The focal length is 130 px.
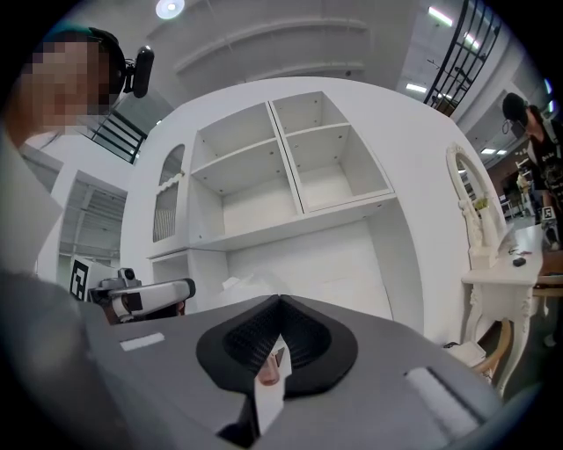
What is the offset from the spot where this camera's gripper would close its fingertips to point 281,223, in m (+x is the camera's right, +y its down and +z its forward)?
(0.005, -0.058, 0.259)

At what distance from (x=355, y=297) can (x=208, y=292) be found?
59.2 centimetres

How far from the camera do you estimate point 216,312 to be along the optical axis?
0.230 ft

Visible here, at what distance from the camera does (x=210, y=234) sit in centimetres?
54.8

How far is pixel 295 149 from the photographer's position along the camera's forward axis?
1.654 ft

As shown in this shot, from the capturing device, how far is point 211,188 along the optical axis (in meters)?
0.620

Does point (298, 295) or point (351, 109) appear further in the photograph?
point (351, 109)

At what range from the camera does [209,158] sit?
2.159 ft

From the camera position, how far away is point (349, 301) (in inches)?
19.01

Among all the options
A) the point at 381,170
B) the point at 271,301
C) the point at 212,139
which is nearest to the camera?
the point at 271,301

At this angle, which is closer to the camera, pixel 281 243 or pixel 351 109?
pixel 281 243

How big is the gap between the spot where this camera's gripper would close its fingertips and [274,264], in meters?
0.488

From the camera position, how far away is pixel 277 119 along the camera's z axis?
471mm

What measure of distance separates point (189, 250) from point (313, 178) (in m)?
0.629

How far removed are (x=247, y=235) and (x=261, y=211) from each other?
0.275 metres

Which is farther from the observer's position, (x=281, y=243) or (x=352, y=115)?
(x=352, y=115)

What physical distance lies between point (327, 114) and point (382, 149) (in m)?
0.380

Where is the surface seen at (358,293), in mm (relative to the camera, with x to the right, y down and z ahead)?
(320, 286, 484)

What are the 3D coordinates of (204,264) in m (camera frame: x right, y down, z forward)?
(-0.302, 0.150, 0.463)

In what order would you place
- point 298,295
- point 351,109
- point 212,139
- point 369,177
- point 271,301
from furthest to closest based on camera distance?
point 351,109 > point 212,139 > point 298,295 > point 369,177 > point 271,301

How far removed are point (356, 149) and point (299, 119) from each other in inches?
16.53

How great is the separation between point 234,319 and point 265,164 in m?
0.594

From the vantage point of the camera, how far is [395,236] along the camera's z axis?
14.20 inches

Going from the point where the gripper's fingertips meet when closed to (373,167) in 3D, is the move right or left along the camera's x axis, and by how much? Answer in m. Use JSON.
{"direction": "right", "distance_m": 0.307}

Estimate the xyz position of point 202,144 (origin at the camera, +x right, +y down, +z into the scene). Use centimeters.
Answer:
(-43.9, -44.6, 60.4)

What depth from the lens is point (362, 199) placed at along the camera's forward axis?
1.105 feet

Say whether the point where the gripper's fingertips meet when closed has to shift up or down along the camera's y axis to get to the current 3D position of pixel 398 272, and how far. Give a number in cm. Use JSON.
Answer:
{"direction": "down", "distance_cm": 11.2}
